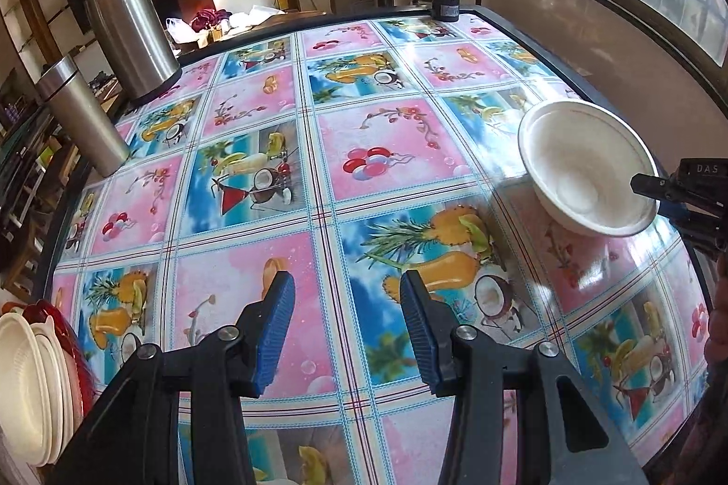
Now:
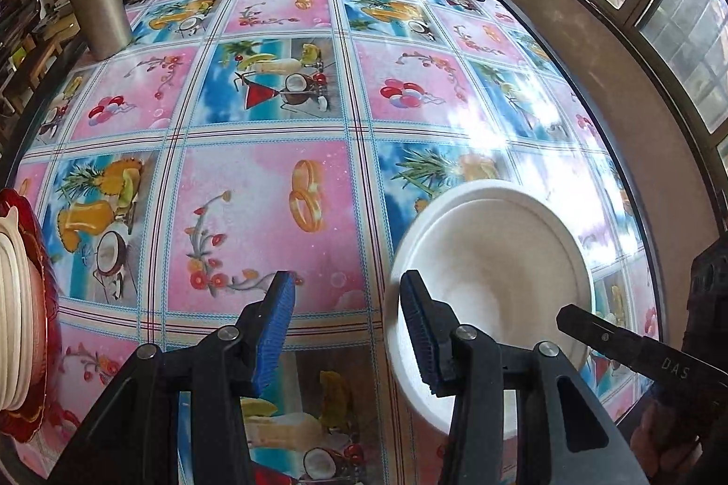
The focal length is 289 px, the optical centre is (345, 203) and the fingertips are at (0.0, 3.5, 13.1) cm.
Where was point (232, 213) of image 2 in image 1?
[217, 314]
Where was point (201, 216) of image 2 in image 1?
[194, 318]
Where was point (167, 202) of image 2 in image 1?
[168, 308]
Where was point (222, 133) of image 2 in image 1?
[205, 241]
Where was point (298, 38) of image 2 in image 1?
[265, 128]
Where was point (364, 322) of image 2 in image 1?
[335, 404]
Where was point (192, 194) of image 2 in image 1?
[186, 300]
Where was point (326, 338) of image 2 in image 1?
[302, 419]
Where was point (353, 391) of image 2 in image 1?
[330, 463]
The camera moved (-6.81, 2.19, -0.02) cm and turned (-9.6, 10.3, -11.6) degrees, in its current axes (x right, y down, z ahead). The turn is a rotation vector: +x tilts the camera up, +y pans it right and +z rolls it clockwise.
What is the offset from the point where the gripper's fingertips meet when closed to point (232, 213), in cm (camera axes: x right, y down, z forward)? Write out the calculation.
In image 1: (217, 314)
Lens distortion: too large to triangulate
Depth by eye ≈ 17.9 cm
Right of the camera ≈ -7.4 cm
Down from the camera ≈ 0.6 cm
Offset = (right, down, depth) - fingertips = (-7.4, 0.6, 17.9) - (0.0, 3.5, 13.1) = (-7.4, -2.9, 4.8) cm
Would the fingertips close on that exact spot? no
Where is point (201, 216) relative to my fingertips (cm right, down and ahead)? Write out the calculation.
In image 1: (194, 318)
Lens distortion: too large to triangulate
Depth by eye ≈ 17.5 cm
Right of the camera ≈ -9.5 cm
Down from the camera ≈ 0.9 cm
Offset = (right, down, depth) - fingertips = (-9.5, 0.9, 17.5) - (0.0, 3.5, 13.1) = (-9.5, -2.6, 4.4) cm
Would the fingertips close on that exact spot? no
